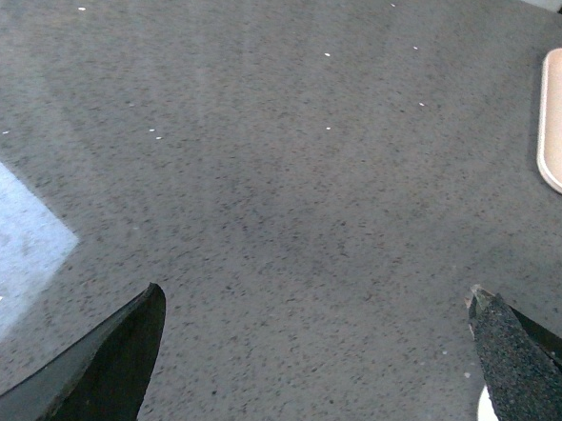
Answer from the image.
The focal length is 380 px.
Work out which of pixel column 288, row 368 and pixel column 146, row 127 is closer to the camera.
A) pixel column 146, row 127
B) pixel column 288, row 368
B) pixel column 288, row 368
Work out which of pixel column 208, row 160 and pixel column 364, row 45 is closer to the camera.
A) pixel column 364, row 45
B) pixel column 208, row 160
B) pixel column 208, row 160
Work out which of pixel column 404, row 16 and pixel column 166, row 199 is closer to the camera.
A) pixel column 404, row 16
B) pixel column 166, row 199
B) pixel column 166, row 199
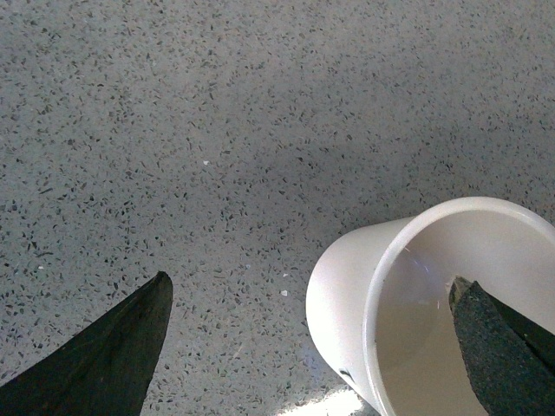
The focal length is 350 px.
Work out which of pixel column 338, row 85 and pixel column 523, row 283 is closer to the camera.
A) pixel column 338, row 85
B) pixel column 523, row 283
B) pixel column 523, row 283
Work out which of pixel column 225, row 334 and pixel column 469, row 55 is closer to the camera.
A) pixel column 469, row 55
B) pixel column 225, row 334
B) pixel column 225, row 334
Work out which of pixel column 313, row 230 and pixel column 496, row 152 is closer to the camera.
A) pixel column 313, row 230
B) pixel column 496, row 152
A) pixel column 313, row 230
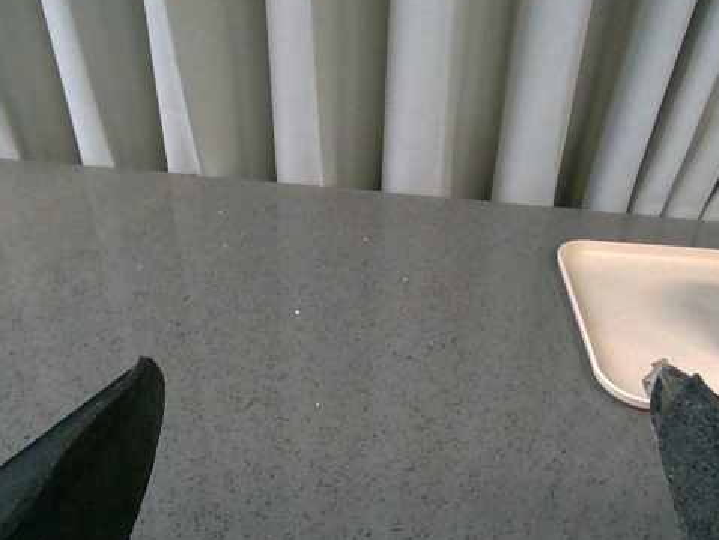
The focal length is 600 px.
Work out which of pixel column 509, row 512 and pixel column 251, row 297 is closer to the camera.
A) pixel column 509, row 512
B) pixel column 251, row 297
A) pixel column 509, row 512
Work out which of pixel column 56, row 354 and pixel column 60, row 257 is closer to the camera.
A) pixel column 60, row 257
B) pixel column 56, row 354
B) pixel column 56, row 354
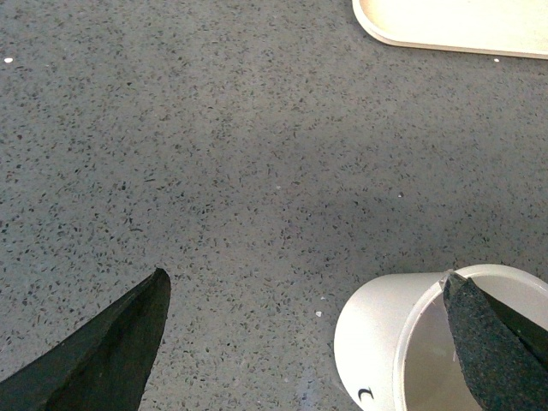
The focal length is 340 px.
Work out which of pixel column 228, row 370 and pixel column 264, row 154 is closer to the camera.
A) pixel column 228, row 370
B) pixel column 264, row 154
A) pixel column 228, row 370
